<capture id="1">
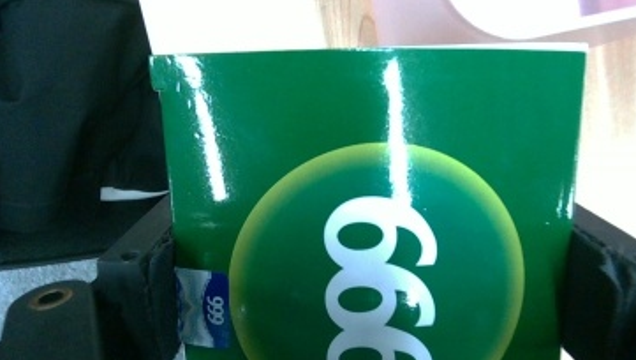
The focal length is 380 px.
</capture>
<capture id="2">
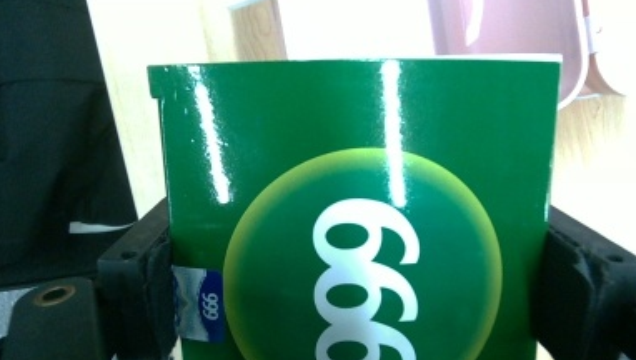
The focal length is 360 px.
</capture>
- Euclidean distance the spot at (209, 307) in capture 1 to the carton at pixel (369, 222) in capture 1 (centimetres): 3.6
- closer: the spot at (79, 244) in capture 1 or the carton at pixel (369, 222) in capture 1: carton at pixel (369, 222) in capture 1
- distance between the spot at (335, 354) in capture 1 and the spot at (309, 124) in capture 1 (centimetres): 4.5
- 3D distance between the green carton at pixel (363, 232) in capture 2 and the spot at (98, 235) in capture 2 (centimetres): 42.1
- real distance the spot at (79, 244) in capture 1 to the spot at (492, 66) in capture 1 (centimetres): 45.5
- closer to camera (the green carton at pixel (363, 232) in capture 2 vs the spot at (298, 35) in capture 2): green carton at pixel (363, 232) in capture 2
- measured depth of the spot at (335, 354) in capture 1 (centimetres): 7.6
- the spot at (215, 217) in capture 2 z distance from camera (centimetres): 7.2
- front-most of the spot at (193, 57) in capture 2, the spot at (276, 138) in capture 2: spot at (276, 138) in capture 2
